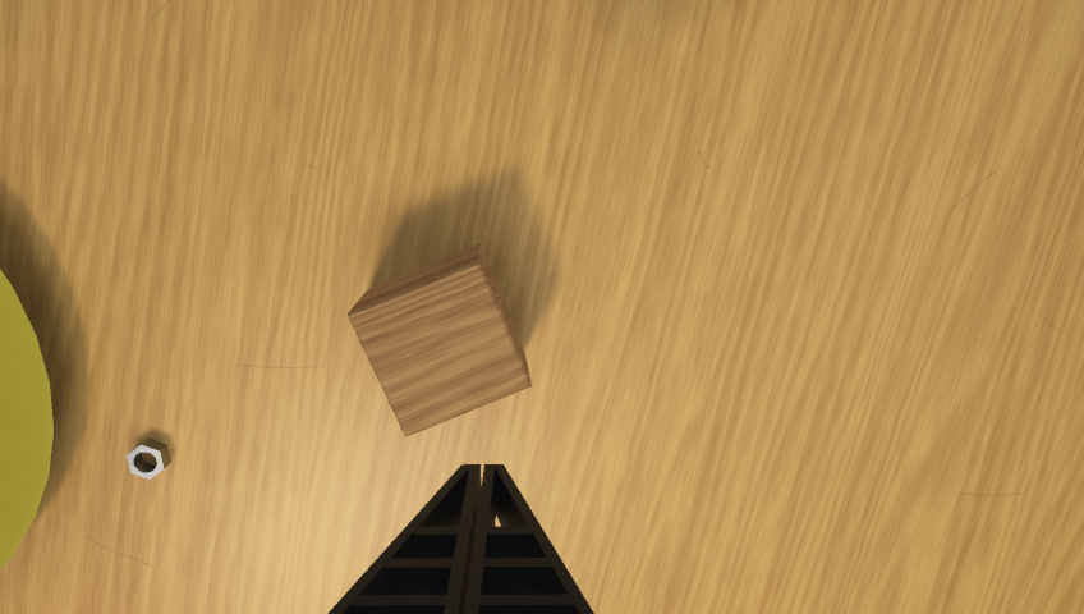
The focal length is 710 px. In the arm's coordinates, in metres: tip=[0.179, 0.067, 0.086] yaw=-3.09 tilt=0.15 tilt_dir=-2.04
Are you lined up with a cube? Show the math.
Cube: pixel (441, 340)
Going straight down, the gripper lands at: (482, 336)
Error right in the picture ~ -0.014 m
Error up in the picture ~ -0.001 m
Picture right, in the arm's axes = (cos(yaw), sin(yaw)) = (cos(-3.09), sin(-3.09)) = (-0.999, -0.052)
Picture up, in the arm's axes = (-sin(yaw), cos(yaw)) = (0.052, -0.999)
Move = error right * picture right + error up * picture up = -0.014 * (-0.999, -0.052) + (-0.001) * (0.052, -0.999) = (0.014, 0.002) m
Goal = tip + move = (0.179, 0.067) + (0.014, 0.002) = (0.193, 0.069) m
Distance to move = sqrt(0.014**2 + 0.002**2) = 0.014 m
Lined up (within 0.02 m)? 0.014 < 0.02, so yes
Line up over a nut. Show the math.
Nut: pixel (145, 467)
Going straight down, the gripper lands at: (482, 336)
Error right in the picture ~ -0.134 m
Error up in the picture ~ -0.062 m
Picture right, in the arm's axes = (cos(yaw), sin(yaw)) = (cos(-3.09), sin(-3.09)) = (-0.999, -0.052)
Picture up, in the arm's axes = (-sin(yaw), cos(yaw)) = (0.052, -0.999)
Move = error right * picture right + error up * picture up = -0.134 * (-0.999, -0.052) + (-0.062) * (0.052, -0.999) = (0.131, 0.069) m
Goal = tip + move = (0.179, 0.067) + (0.131, 0.069) = (0.310, 0.136) m
Distance to move = sqrt(0.131**2 + 0.069**2) = 0.148 m
Lined up already (within 0.02 m)? 0.148 >= 0.02, so no
